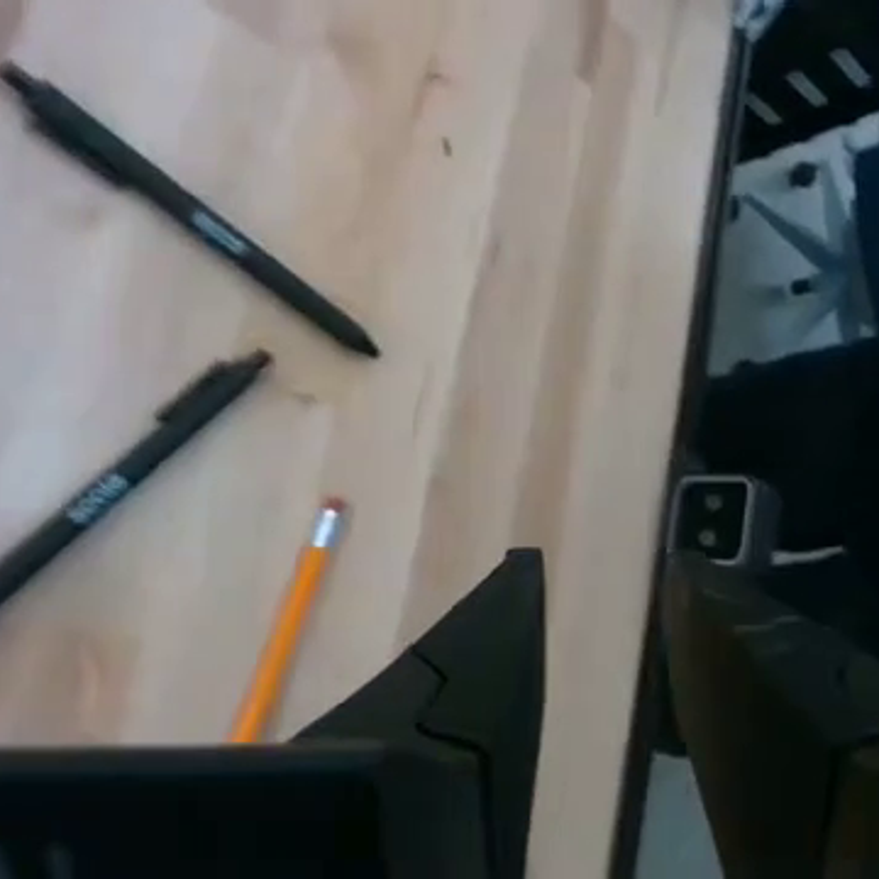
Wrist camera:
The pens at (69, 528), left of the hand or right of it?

Left

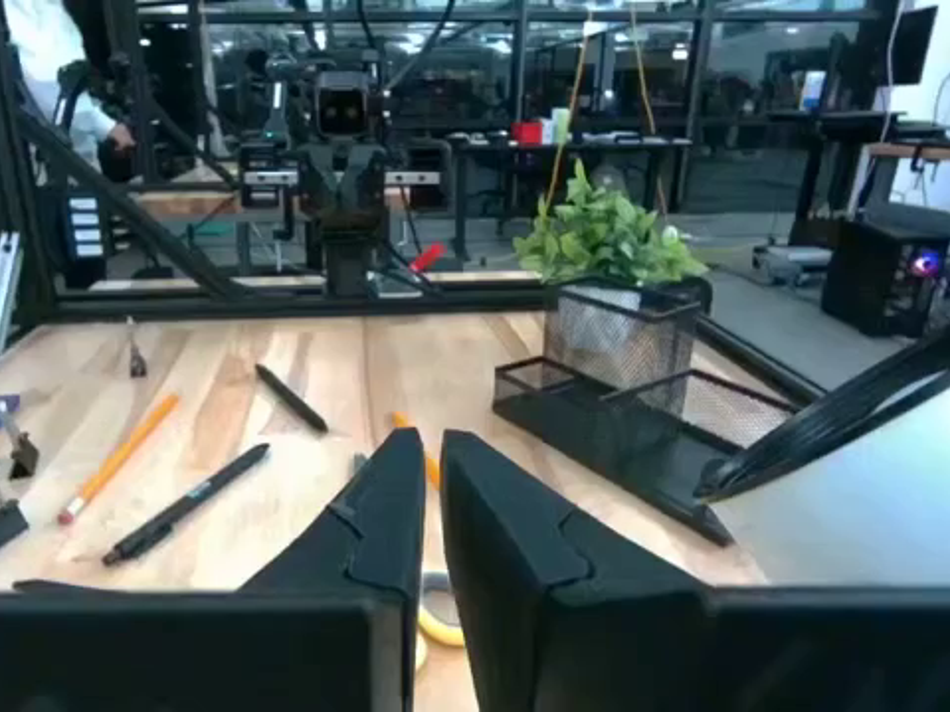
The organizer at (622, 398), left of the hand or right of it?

Right

